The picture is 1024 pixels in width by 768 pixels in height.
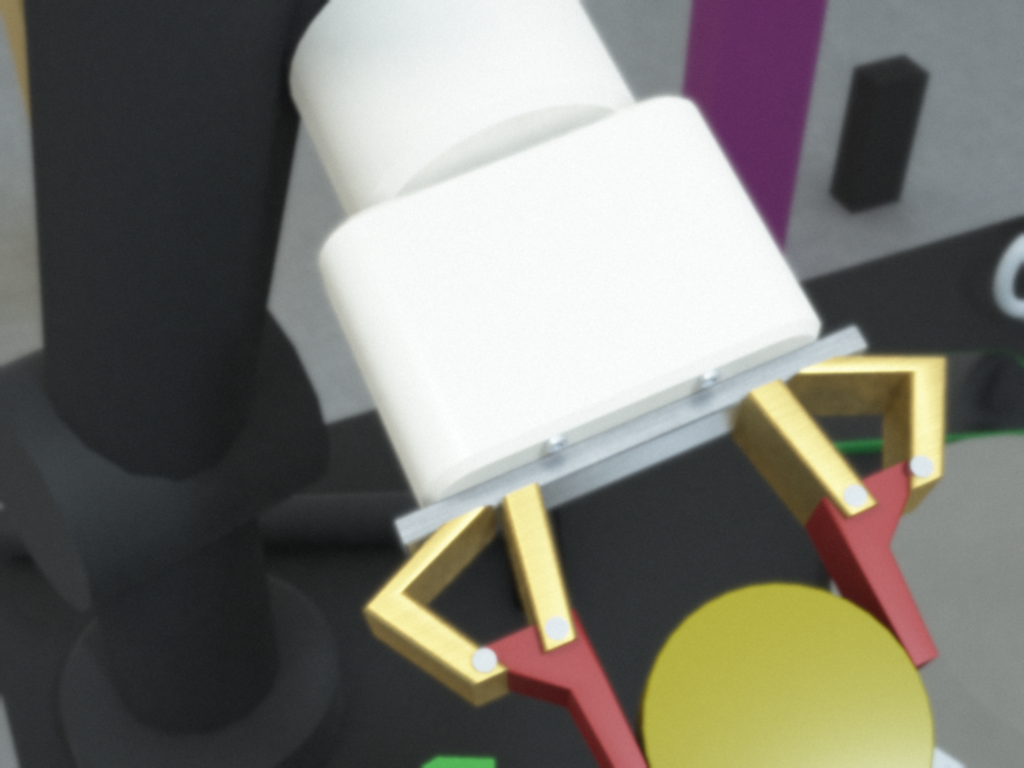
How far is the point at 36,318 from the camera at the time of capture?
76.76 inches

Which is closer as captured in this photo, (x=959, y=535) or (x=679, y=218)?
(x=679, y=218)

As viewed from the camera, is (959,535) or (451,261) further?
(959,535)

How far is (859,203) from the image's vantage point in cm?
214.2

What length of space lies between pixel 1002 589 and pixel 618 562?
187 millimetres

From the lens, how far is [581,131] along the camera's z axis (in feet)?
0.997

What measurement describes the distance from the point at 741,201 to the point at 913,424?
0.192 feet

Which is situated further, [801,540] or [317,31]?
[801,540]

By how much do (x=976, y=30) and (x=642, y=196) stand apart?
8.229ft

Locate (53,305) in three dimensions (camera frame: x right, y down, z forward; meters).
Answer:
(-0.133, -0.023, 0.414)

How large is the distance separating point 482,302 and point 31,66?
0.138 meters

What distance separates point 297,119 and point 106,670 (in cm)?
33.8

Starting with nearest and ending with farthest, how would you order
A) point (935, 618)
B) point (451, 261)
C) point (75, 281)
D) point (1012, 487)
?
point (451, 261)
point (75, 281)
point (935, 618)
point (1012, 487)

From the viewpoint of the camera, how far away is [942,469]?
0.283m

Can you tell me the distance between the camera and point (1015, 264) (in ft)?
2.597

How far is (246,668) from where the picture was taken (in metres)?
0.581

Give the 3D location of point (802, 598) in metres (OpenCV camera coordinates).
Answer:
(0.056, 0.041, 0.275)

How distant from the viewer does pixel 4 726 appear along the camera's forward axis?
4.808 feet

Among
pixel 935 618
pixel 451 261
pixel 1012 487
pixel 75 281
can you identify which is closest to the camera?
pixel 451 261

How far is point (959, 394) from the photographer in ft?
2.599

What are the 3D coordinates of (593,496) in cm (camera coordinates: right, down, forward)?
(4.2, 5.9, 74.2)

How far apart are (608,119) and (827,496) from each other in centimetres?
9.2

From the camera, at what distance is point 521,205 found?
0.297 metres
